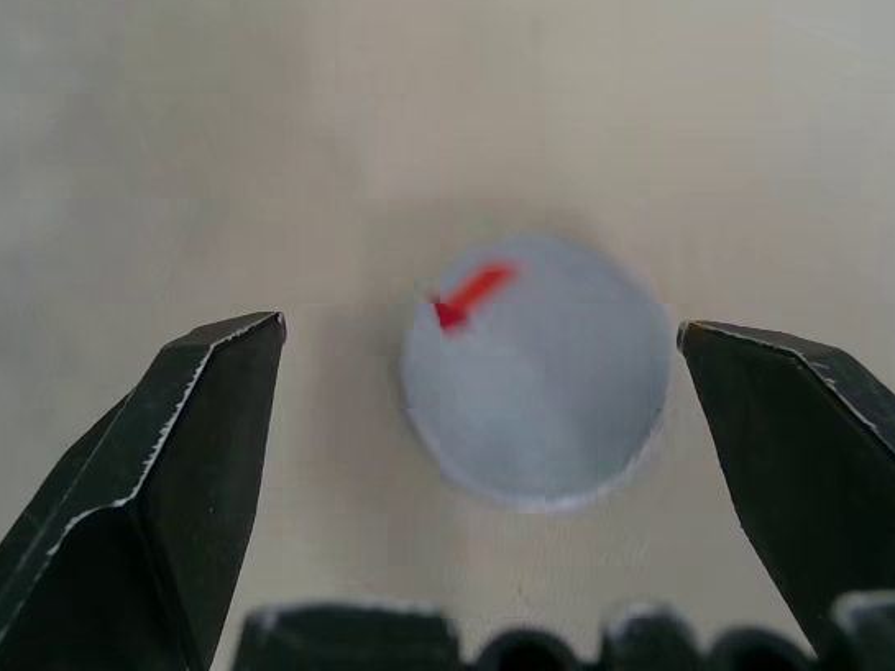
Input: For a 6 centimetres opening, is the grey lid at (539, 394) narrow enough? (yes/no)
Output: yes
